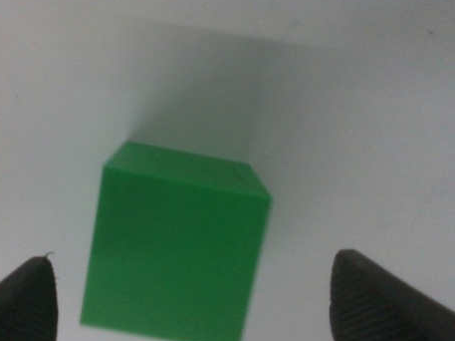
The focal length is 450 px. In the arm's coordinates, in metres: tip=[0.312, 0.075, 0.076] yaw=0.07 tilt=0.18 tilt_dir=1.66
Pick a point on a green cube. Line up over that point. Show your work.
Green cube: at (175, 255)
Spot straight below the gripper: (194, 265)
Offset right in the image ≈ -0.006 m
Offset up in the image ≈ 0.003 m
Image right, in the arm's axes = (cos(yaw), sin(yaw)) = (cos(0.07), sin(0.07)) = (0.998, 0.070)
Image up, in the arm's axes = (-sin(yaw), cos(yaw)) = (-0.070, 0.998)
Move = offset right × image right + offset up × image up = -0.006 × (0.998, 0.070) + 0.003 × (-0.070, 0.998) = (-0.006, 0.003) m
Goal = tip + move = (0.312, 0.075) + (-0.006, 0.003) = (0.306, 0.078) m
Distance to move = √((-0.006)² + 0.003²) = 0.007 m
Already lined up (within 0.02 m)? 0.007 < 0.02, so yes
